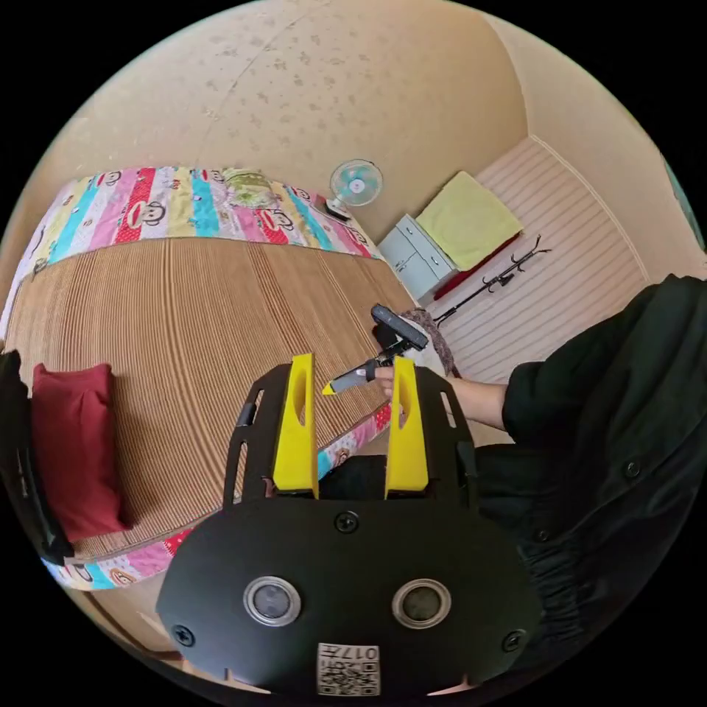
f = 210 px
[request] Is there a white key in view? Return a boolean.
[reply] False
[request] Locate the fan with one point. (Use can't see it if it's out of view.)
[reply] (356, 184)
[request] Point to the bamboo mat. (Use can't see it if it's out of view.)
[reply] (199, 317)
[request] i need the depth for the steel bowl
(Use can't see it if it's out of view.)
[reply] can't see it
